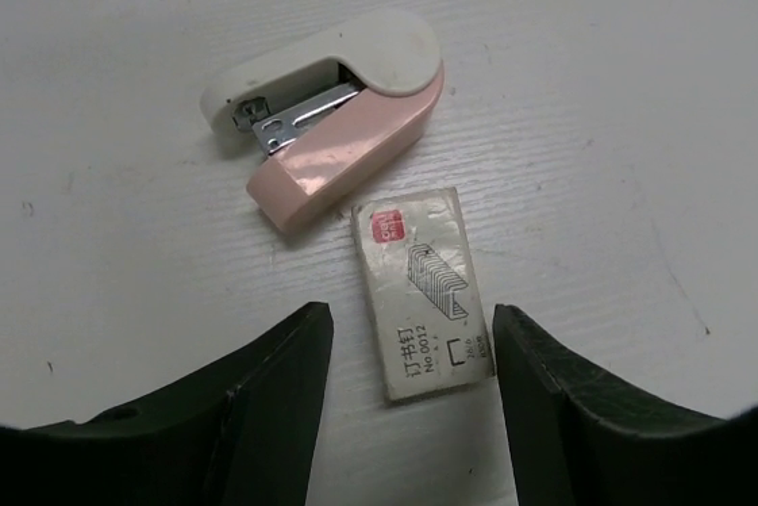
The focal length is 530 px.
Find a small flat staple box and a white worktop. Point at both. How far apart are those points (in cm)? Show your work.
Small flat staple box: at (420, 294), depth ≈ 14.3 cm
White worktop: at (670, 127), depth ≈ 18.3 cm
Gap in the image plane ≈ 10.2 cm
Depth gap = 18.3 − 14.3 = 4.0 cm
Distance = √(gap in the image plane² + depth gap²) = √(10.2² + 4.0²) = 11.0 cm
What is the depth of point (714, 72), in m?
0.190
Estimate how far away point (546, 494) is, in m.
0.077
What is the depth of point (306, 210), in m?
0.140
